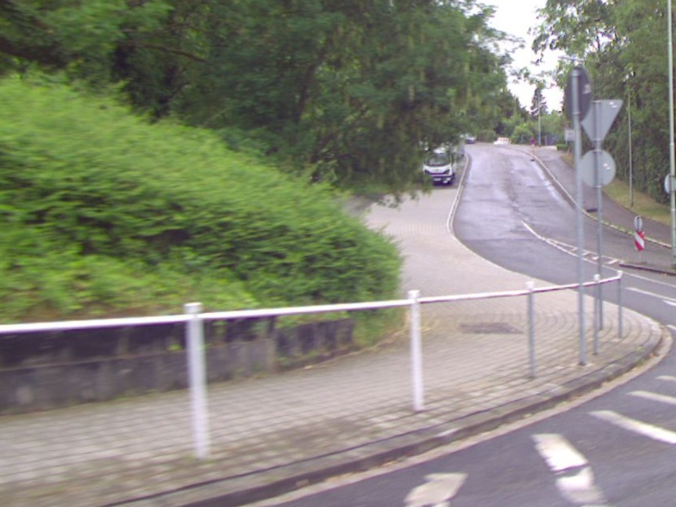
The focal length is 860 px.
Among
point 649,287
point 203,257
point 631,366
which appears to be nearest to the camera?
point 203,257

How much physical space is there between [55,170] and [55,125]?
99cm

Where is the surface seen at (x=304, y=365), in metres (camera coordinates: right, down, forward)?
(-0.32, 1.13, 9.23)

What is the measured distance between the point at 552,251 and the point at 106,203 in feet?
79.4

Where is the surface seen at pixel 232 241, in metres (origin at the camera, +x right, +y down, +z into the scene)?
(-1.10, -0.12, 9.50)

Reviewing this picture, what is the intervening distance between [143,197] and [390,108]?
17.5 ft

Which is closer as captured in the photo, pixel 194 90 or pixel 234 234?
pixel 234 234

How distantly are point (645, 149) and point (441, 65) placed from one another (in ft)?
129

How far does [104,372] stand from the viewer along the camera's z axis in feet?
23.8

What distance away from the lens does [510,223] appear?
40.1 m

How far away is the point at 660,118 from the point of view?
124 ft

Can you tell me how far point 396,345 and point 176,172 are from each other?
379cm

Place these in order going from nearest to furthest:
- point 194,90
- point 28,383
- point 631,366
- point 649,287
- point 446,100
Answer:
point 28,383 < point 631,366 < point 446,100 < point 194,90 < point 649,287

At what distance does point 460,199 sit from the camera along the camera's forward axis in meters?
51.1

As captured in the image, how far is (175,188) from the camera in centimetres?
861

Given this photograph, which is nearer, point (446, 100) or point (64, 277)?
point (64, 277)

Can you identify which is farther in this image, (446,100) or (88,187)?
(446,100)

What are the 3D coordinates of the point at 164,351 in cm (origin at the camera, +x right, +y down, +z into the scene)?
(-145, 81, 768)

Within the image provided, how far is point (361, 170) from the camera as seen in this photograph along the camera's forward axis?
14.3 meters

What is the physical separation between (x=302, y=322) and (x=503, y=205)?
39.3 m

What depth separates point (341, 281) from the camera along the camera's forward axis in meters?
11.1

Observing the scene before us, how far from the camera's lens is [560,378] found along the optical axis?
839 cm

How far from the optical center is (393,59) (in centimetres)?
1305
